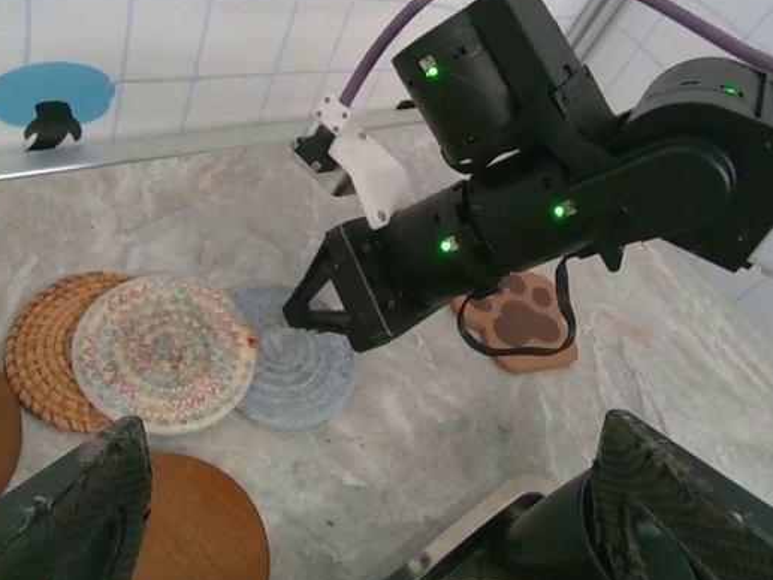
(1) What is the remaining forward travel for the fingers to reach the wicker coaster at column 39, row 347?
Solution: 194 millimeters ahead.
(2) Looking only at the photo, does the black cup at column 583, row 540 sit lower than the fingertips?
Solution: Yes.
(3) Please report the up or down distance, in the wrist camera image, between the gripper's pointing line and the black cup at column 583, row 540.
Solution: Estimate: 172 millimeters down.
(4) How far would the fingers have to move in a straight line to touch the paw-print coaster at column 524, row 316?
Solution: Looks like 418 millimeters.
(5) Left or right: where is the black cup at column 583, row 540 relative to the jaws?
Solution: The black cup at column 583, row 540? right.
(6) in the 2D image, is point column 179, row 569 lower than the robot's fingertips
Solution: Yes.
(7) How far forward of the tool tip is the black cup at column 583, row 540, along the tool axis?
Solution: Estimated 106 millimeters.
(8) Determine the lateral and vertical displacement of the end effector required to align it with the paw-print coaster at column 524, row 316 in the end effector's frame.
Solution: Shift 131 millimeters to the right and 207 millimeters down.
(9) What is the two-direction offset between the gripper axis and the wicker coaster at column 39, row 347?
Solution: In the gripper's own frame, pointing the fingers straight at the wicker coaster at column 39, row 347 calls for a shift of 186 millimeters to the left and 130 millimeters down.
